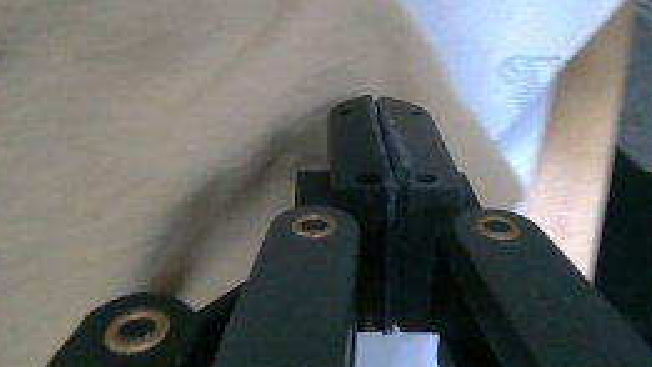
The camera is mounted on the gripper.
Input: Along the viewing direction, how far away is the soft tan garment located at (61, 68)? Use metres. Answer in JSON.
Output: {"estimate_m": 0.115}
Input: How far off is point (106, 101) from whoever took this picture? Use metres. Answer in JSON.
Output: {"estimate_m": 0.114}
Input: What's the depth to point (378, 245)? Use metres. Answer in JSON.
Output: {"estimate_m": 0.084}
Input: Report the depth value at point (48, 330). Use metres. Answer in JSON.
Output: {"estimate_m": 0.102}
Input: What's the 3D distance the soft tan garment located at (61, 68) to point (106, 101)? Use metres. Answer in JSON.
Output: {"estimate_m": 0.012}
